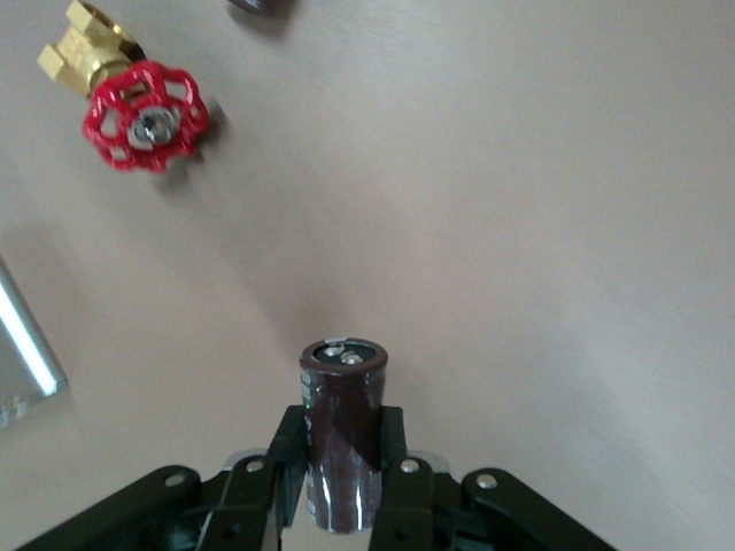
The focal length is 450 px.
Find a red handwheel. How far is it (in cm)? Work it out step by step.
Location: (159, 125)
Endpoints: (97, 147), (197, 88)
Size in pixels = √((197 − 97)² + (147 − 88)²) = 116 px
Physical size ≈ 4.7 cm
Depth = focal length × physical size ÷ size in pixels = 450 × 4.7 ÷ 116 = 18.2 cm
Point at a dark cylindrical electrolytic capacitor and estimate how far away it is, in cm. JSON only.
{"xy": [342, 370], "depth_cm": 14.3}
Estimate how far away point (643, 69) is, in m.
0.183
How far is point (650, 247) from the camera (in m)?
0.197
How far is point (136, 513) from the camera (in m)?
0.097
